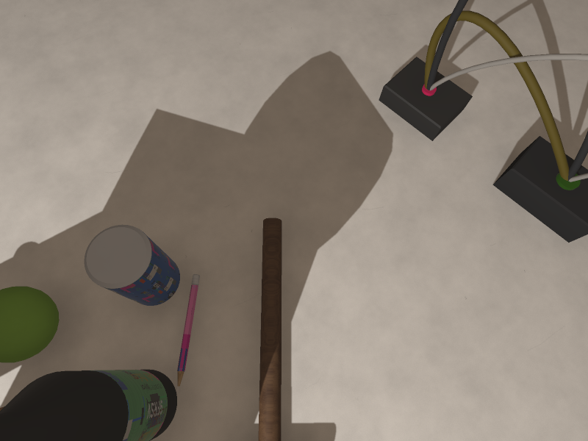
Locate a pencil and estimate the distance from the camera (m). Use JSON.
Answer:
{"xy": [187, 328], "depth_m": 0.468}

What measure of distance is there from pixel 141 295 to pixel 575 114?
680 millimetres

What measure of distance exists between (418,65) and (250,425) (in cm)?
54.6

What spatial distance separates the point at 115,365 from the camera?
460 millimetres

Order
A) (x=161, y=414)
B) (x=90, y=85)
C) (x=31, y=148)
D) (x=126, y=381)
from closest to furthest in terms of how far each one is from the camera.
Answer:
(x=126, y=381), (x=161, y=414), (x=31, y=148), (x=90, y=85)

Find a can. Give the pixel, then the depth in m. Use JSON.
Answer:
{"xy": [131, 265], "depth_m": 0.379}

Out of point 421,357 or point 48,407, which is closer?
point 48,407

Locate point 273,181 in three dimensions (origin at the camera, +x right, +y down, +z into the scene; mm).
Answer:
(-30, -56, 551)

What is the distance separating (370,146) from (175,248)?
1.031 feet

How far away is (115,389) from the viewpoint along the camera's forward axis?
0.993ft

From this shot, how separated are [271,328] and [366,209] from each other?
0.685 feet

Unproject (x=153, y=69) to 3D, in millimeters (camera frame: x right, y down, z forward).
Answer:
(-223, -241, 616)

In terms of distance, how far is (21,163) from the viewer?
55.2 cm

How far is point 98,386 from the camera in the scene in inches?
11.13

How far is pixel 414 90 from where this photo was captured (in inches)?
22.38

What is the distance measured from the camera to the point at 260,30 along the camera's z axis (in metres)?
0.650

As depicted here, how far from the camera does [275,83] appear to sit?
612 millimetres

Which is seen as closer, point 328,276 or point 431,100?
point 328,276

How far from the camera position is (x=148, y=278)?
0.396 meters
